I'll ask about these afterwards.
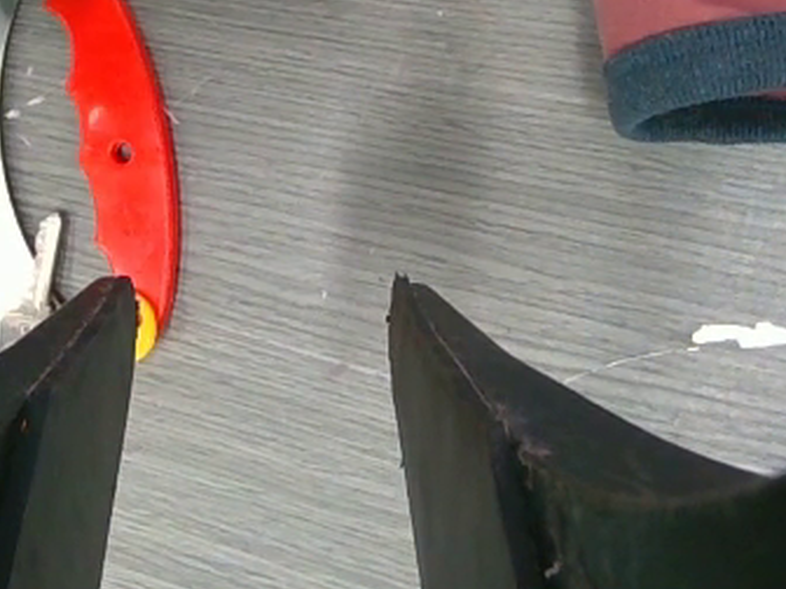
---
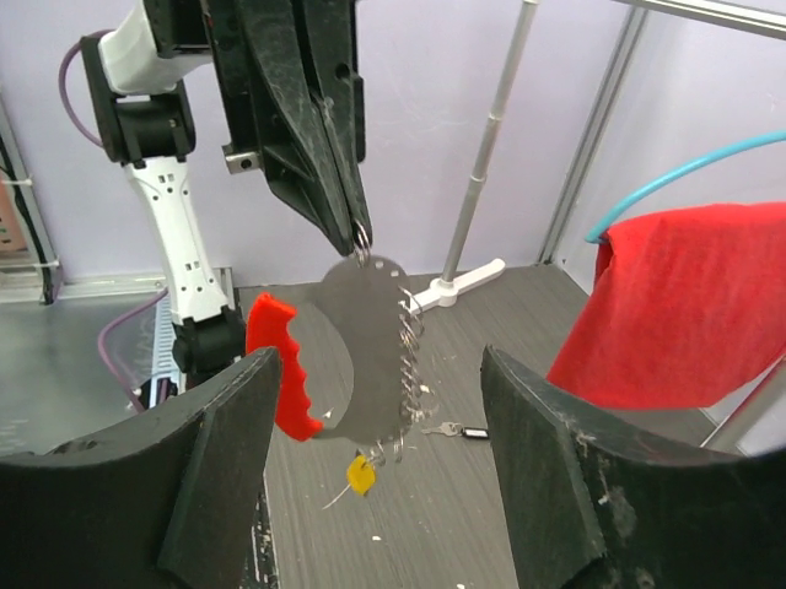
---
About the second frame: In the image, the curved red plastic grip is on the left.
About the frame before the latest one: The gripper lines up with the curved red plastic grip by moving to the left.
